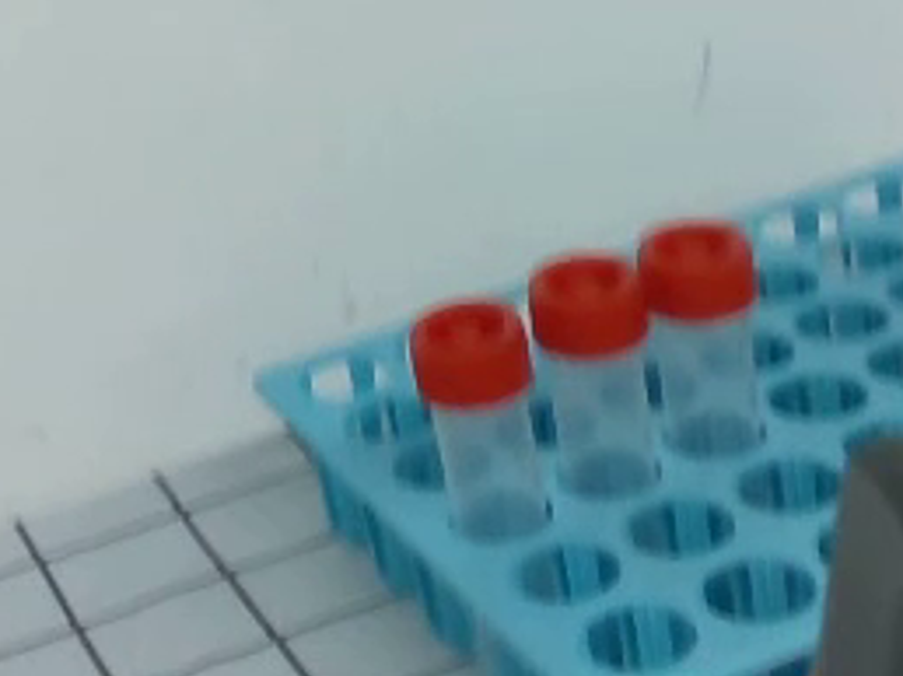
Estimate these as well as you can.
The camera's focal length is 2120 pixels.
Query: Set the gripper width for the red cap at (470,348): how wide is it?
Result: 27 millimeters wide.
